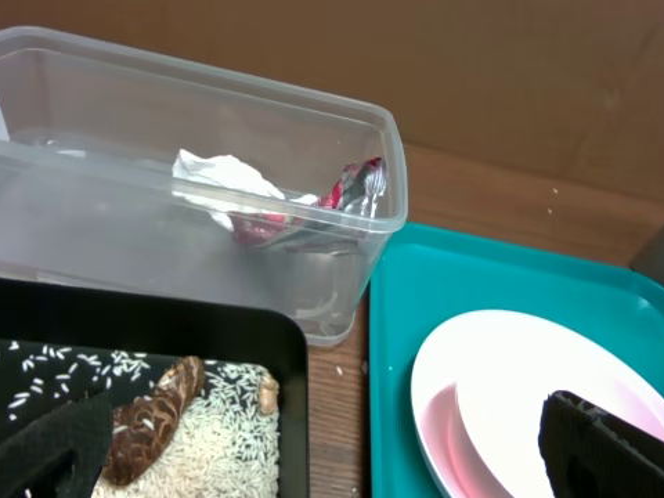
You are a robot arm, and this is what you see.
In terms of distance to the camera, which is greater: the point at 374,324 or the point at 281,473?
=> point at 374,324
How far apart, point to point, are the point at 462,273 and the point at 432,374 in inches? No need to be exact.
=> 6
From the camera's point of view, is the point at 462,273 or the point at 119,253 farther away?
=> point at 462,273
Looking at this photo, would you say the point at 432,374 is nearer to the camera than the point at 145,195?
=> no
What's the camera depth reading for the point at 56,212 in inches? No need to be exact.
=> 10
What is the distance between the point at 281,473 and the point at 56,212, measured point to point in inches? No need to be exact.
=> 8
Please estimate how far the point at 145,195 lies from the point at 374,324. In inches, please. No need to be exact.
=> 7
